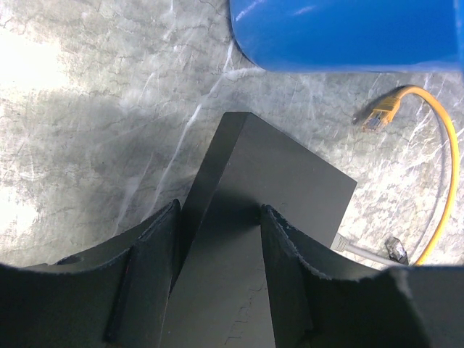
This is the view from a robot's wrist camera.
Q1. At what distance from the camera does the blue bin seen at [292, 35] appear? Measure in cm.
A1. Looks like 11.4 cm.

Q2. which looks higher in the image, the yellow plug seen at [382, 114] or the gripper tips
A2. In the image, the yellow plug seen at [382, 114] appears higher than the gripper tips.

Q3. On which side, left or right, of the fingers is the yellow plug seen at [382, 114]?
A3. Right, as far as I can tell.

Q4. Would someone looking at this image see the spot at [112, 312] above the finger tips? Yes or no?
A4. No.

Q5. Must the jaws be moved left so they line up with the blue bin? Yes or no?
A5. No

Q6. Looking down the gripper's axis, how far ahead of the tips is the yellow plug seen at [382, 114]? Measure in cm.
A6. Approximately 8.8 cm.

